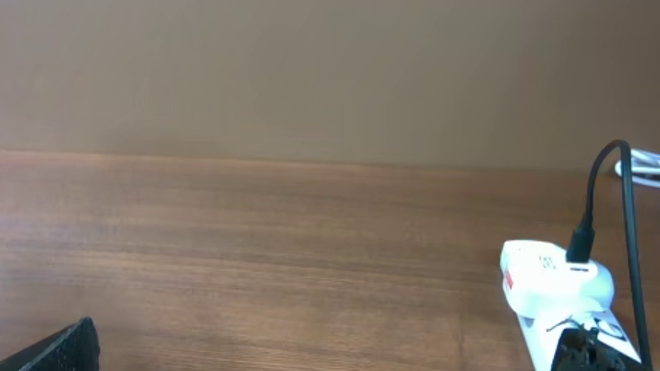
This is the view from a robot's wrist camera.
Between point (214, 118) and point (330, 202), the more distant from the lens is point (214, 118).
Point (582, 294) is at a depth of 325 mm.
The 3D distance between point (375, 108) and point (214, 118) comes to 218 mm.
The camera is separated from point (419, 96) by 600 mm.
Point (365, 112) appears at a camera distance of 615 mm.
